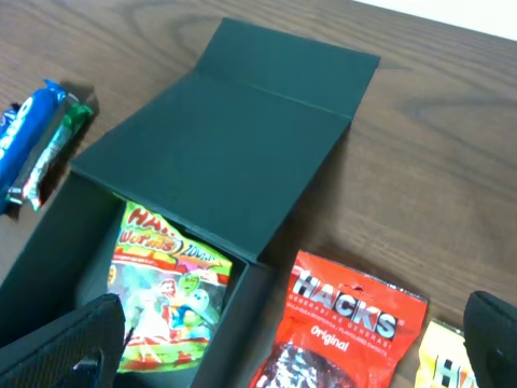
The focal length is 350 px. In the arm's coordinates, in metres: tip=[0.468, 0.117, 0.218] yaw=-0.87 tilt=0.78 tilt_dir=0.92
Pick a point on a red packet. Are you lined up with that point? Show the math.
Red packet: at (352, 318)
Going straight down, the gripper lands at: (342, 314)
Gap right in the picture ≈ 0.007 m
Gap up in the picture ≈ -0.004 m
Picture right, in the arm's axes = (cos(yaw), sin(yaw)) = (cos(-0.87), sin(-0.87)) = (0.645, -0.764)
Picture up, in the arm's axes = (-sin(yaw), cos(yaw)) = (0.764, 0.645)
Move = gap right × picture right + gap up × picture up = 0.007 × (0.645, -0.764) + (-0.004) × (0.764, 0.645) = (0.001, -0.008) m
Target = tip + move = (0.468, 0.117) + (0.001, -0.008) = (0.469, 0.109) m
Length of the move = √(0.001² + (-0.008)²) = 0.008 m
Lined up (within 0.02 m)? 0.008 < 0.02, so yes
